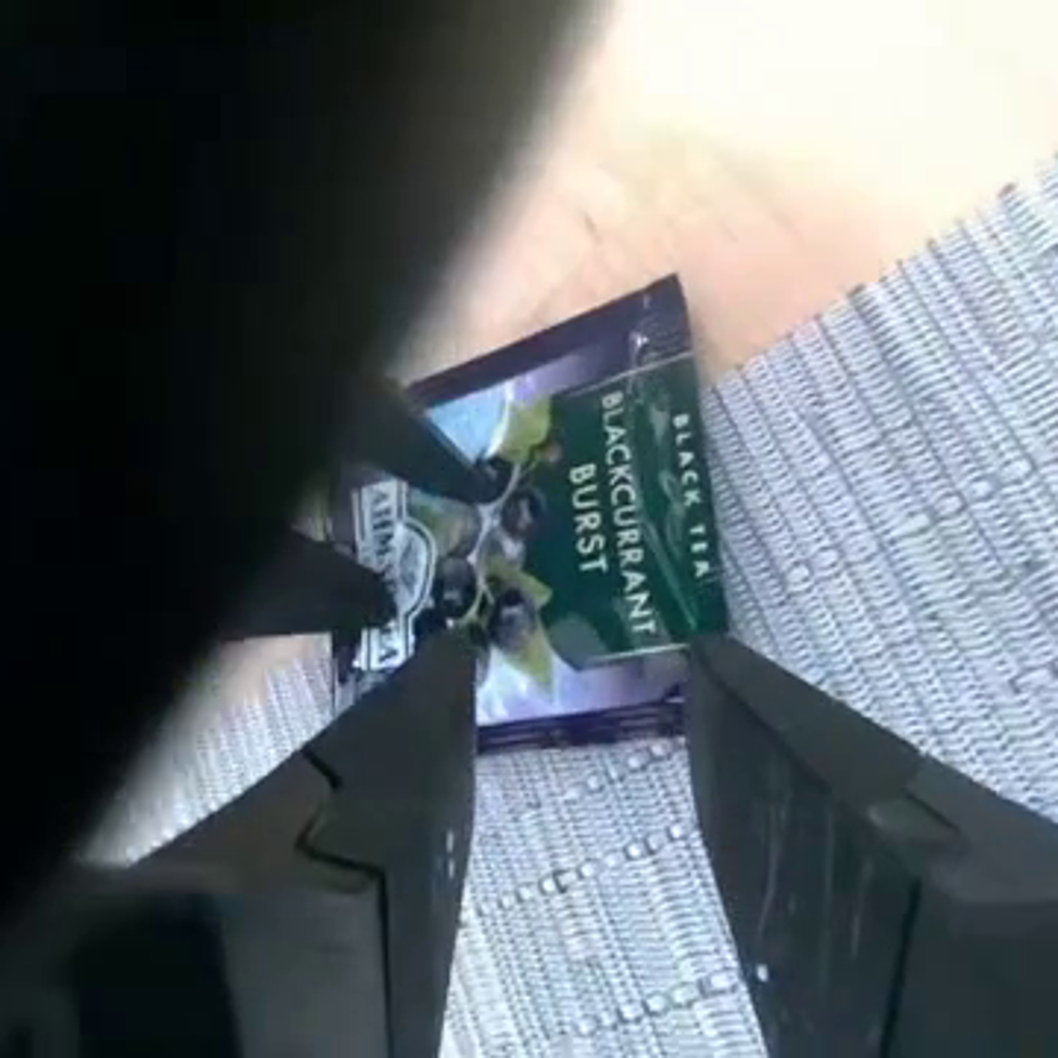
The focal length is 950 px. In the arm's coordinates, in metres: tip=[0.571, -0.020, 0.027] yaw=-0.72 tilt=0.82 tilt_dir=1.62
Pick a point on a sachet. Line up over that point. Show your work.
Sachet: pixel (548, 545)
Going straight down, the gripper lands at: (703, 693)
Offset right in the image ≈ -0.024 m
Offset up in the image ≈ 0.023 m
Image right, in the arm's axes = (cos(yaw), sin(yaw)) = (cos(-0.72), sin(-0.72)) = (0.752, -0.659)
Image up, in the arm's axes = (-sin(yaw), cos(yaw)) = (0.659, 0.752)
Move = offset right × image right + offset up × image up = -0.024 × (0.752, -0.659) + 0.023 × (0.659, 0.752) = (-0.003, 0.033) m
Goal = tip + move = (0.571, -0.020) + (-0.003, 0.033) = (0.568, 0.013) m
Distance to move = √((-0.003)² + 0.033²) = 0.033 m
Lined up already (within 0.02 m)? 0.033 ≥ 0.02, so no
